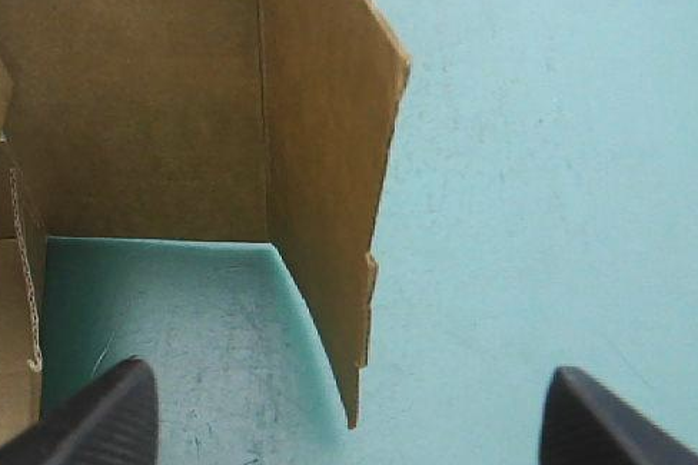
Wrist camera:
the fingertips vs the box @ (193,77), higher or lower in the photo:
Lower.
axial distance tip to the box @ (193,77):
146 mm.
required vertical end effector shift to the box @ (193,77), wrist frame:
35 mm up.
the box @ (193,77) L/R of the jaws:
Left.
